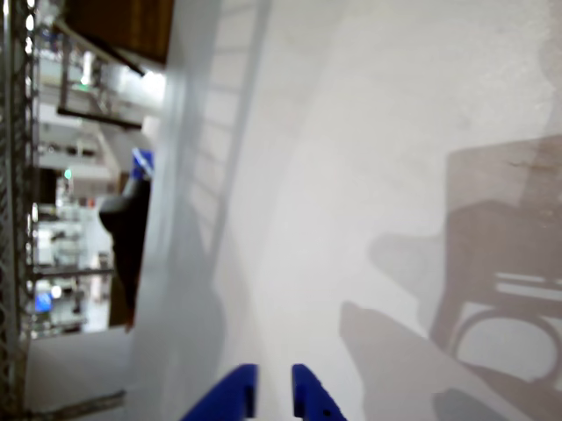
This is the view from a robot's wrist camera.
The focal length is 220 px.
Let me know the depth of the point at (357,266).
Approximately 0.117 metres
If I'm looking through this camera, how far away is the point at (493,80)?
Approximately 0.074 metres
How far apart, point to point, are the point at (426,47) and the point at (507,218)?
Approximately 0.074 metres
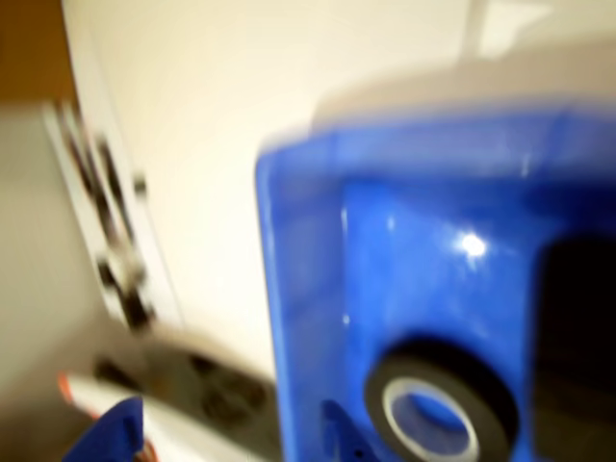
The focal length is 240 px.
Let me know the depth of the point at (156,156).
Approximately 0.276 metres
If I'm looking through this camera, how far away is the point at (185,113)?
Approximately 0.241 metres
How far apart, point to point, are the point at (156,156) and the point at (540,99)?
Approximately 0.325 metres
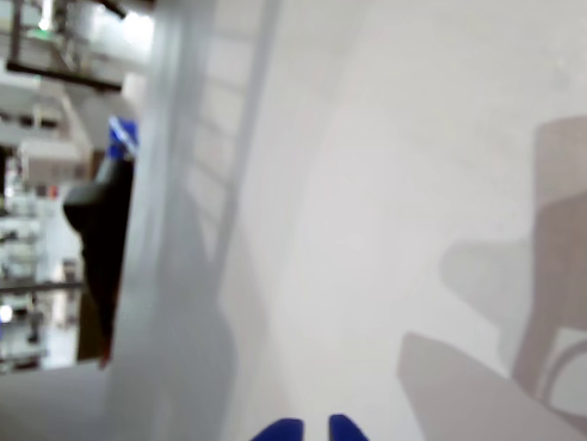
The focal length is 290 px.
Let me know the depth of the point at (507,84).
Approximately 0.086 metres
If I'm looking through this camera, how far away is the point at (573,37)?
Approximately 0.072 metres
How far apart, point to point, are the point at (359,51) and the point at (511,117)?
Approximately 0.070 metres
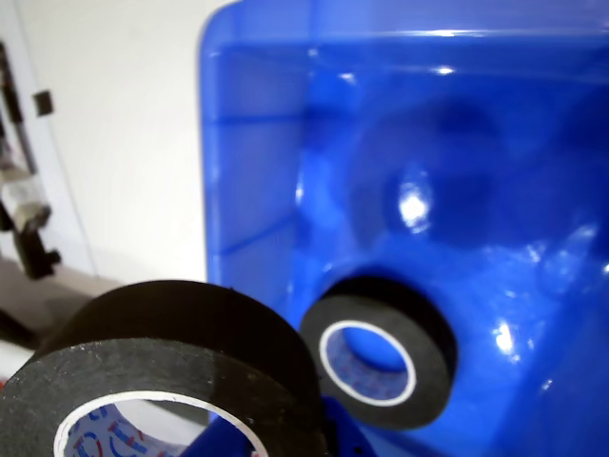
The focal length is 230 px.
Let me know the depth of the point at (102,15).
Approximately 0.183 metres
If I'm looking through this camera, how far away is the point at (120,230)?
Approximately 0.262 metres
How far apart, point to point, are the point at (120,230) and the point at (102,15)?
Approximately 0.196 metres
